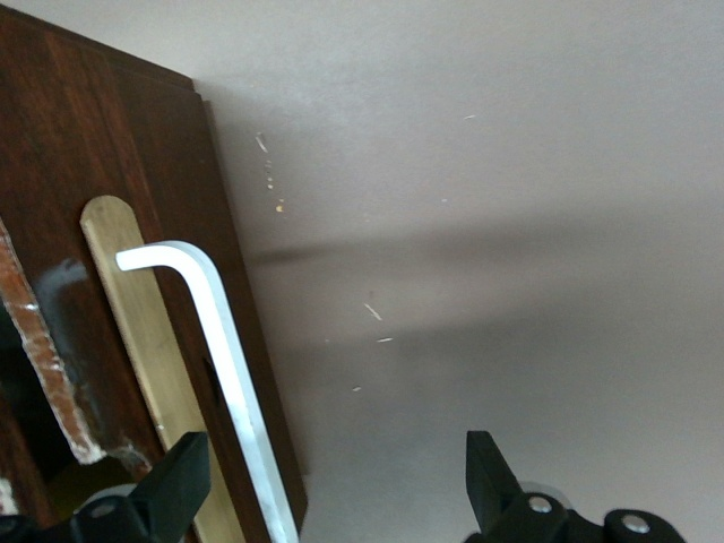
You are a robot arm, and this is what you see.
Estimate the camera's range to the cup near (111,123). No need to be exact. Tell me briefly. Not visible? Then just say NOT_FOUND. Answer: NOT_FOUND
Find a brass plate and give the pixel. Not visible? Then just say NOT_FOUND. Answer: (136,328)
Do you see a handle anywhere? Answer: Yes
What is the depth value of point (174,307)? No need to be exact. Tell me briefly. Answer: From where the picture was taken, point (174,307) is about 19 cm away.
